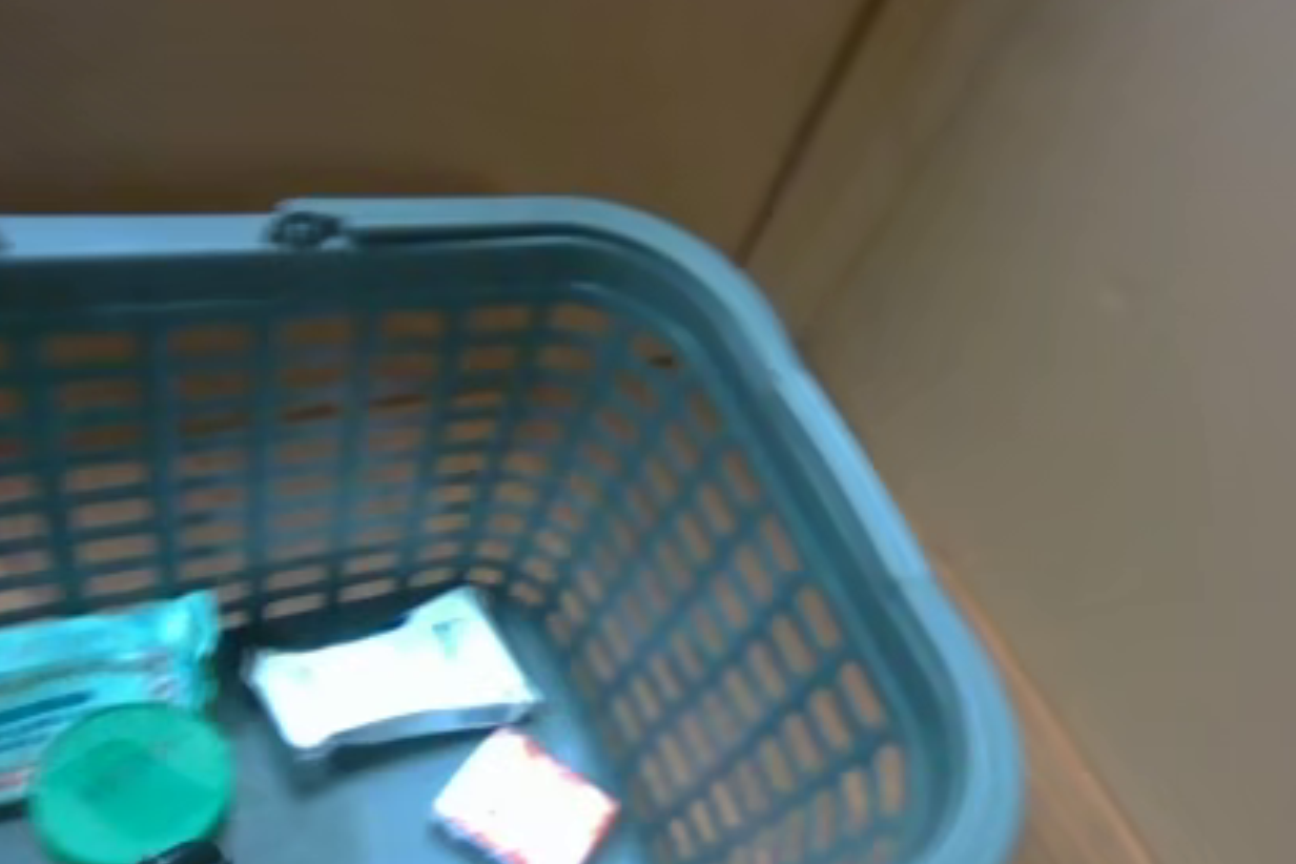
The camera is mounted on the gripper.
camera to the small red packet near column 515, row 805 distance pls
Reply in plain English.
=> The distance from the camera to the small red packet near column 515, row 805 comes out to 49.4 centimeters.
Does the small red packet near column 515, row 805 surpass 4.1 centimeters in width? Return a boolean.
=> true
